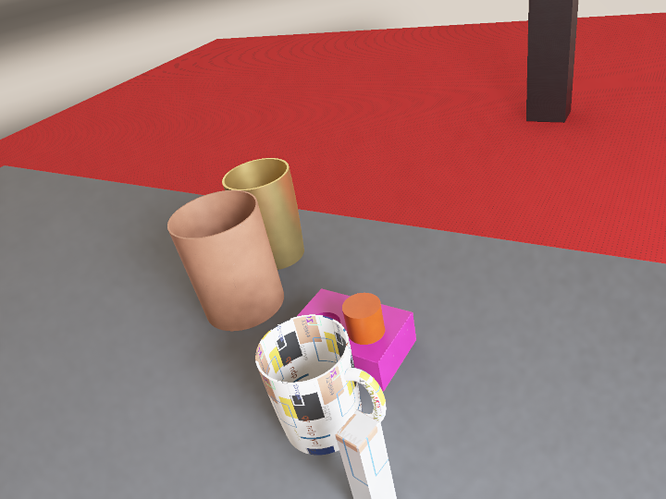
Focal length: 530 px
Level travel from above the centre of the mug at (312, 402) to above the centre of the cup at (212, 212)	8.2 in
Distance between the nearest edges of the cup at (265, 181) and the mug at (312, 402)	8.1 in
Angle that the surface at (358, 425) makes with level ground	0 deg
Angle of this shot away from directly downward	56 deg
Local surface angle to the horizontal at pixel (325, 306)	0 deg
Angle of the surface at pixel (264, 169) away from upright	1 deg
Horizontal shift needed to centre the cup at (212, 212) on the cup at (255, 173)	3.9 in
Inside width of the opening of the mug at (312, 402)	2.9 in
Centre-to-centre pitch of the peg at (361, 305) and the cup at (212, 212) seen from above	7.4 in
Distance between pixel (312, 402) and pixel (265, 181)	14.1 in
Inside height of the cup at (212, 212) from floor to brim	4.9 in
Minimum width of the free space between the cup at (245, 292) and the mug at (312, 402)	4.8 in
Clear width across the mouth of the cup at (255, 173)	3.1 in
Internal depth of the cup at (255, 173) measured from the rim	4.7 in
